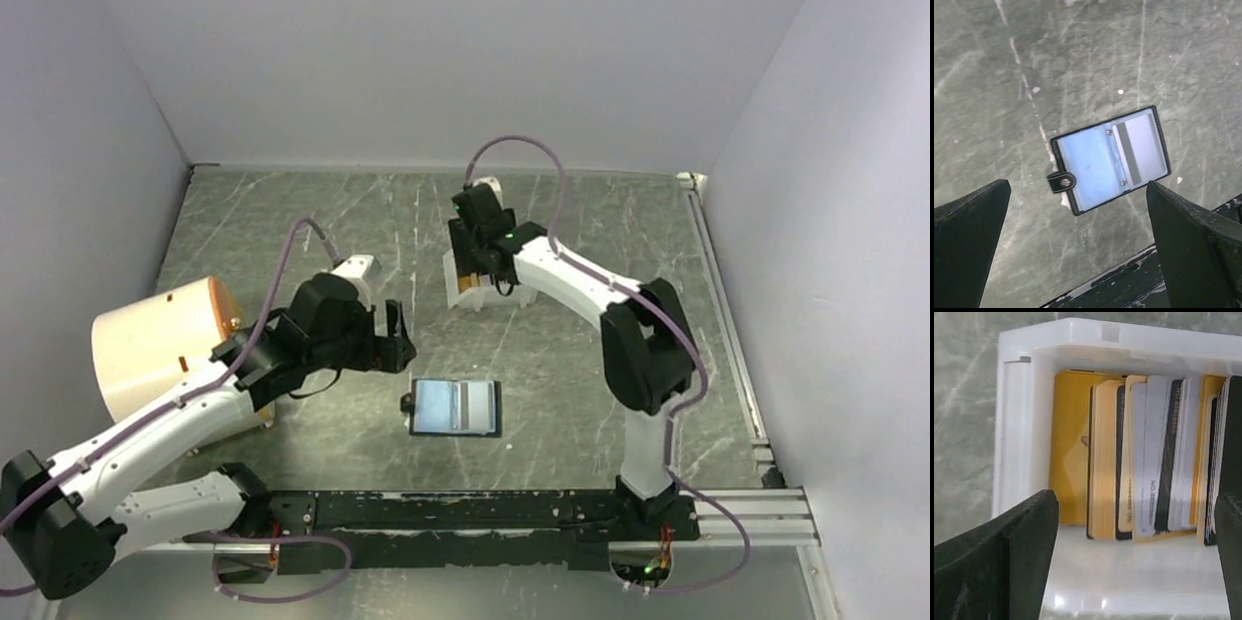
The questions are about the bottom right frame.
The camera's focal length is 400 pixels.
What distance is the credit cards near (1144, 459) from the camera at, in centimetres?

About 21.6 cm.

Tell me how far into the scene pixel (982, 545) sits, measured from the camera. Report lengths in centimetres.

The camera is 10.0 cm from pixel (982, 545).

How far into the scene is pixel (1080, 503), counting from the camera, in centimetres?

About 22.8 cm from the camera.

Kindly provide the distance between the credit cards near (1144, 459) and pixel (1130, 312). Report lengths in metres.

approx 0.087 m

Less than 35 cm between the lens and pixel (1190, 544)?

yes

